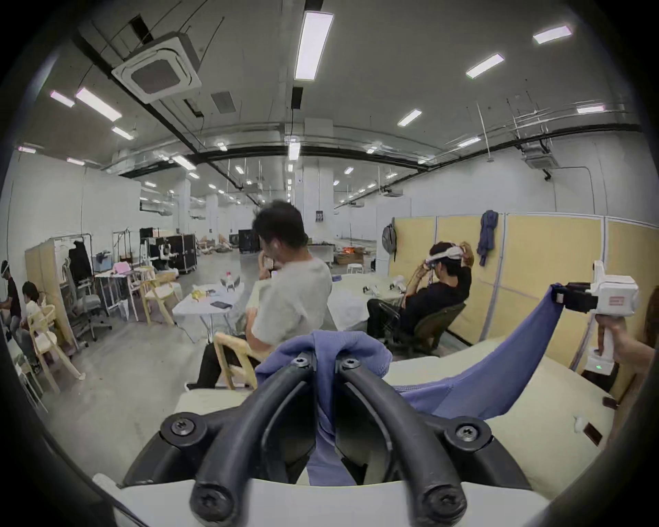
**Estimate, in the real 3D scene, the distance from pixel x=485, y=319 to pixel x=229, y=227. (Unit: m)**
8.948 m

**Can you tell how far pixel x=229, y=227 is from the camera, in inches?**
306.8 in

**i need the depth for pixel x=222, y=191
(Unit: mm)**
7640 mm

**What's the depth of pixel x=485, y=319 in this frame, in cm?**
144.0 cm

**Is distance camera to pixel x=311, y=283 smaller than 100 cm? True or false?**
True

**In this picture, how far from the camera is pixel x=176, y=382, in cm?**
110.9 cm

